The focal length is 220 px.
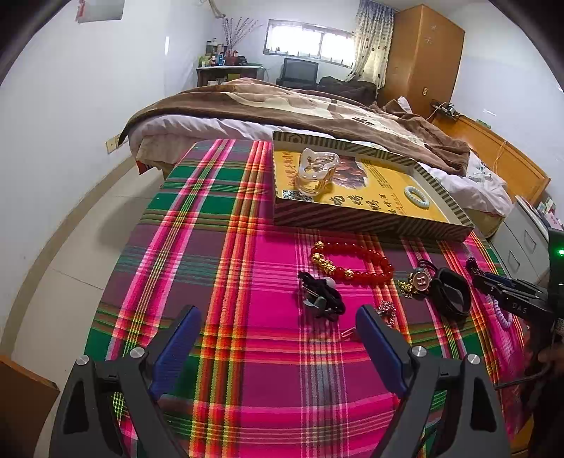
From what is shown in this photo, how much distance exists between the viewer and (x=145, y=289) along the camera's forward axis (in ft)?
0.51

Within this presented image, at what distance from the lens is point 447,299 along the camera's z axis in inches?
6.55

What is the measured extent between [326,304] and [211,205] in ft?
0.55

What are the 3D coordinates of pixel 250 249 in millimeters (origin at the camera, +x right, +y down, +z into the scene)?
(-27, 3, 202)

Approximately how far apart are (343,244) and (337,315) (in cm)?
8.0

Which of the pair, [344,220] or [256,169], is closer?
[344,220]

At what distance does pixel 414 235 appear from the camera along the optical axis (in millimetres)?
248

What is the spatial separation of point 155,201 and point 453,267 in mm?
399

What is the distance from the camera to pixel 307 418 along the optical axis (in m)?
0.11

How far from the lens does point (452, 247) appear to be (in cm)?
25.2

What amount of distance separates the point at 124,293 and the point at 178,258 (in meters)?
0.06

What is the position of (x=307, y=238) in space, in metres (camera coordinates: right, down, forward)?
(0.029, -0.009, 0.224)

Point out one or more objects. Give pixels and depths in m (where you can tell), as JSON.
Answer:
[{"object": "black band", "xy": [451, 292]}, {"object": "pale blue coil hair tie", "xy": [417, 196]}, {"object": "bed", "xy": [282, 105], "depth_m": 0.867}, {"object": "striped box lid", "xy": [352, 218], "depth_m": 0.223}, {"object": "red bead bracelet", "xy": [356, 260]}, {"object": "small sparkly brooch", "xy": [386, 310], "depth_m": 0.164}]

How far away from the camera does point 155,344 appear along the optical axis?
0.235 ft

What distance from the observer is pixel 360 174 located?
13.48 inches

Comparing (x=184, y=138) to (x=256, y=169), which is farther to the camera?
(x=184, y=138)

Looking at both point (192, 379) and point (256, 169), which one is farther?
point (256, 169)

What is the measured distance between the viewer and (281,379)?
0.13 metres
